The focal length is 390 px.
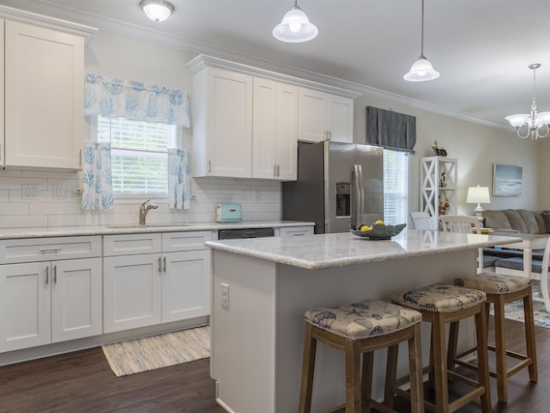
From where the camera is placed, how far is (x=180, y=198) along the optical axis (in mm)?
3856

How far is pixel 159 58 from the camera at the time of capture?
3.81 metres

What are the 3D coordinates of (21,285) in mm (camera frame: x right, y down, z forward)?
(-1737, 544, 2689)

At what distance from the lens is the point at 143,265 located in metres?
3.18

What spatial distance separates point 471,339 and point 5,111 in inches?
147

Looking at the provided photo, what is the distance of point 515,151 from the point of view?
8.46m

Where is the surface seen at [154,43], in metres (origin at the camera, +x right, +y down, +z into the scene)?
(-1.16, -1.57, 3.77)

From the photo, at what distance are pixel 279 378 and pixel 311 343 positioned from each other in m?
0.26

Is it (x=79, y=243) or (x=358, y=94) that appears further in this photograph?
(x=358, y=94)

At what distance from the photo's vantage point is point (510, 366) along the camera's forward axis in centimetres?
276

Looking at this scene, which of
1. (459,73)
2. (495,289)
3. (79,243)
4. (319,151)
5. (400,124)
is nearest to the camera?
(495,289)

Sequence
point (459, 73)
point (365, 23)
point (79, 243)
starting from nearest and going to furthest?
point (79, 243), point (365, 23), point (459, 73)

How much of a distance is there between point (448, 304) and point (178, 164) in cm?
279

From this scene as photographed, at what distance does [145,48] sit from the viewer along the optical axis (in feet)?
12.2

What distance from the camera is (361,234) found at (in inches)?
93.8

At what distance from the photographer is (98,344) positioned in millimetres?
3067

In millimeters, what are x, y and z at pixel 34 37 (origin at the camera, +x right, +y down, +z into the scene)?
(-1777, -1249, 2894)

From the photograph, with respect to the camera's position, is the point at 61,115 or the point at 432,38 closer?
the point at 61,115

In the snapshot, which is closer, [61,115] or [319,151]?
[61,115]

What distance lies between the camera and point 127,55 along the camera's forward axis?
11.9 feet

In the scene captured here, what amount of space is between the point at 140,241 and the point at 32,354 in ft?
3.53

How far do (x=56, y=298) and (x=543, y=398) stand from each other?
3211mm

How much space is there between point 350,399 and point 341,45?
11.6 feet
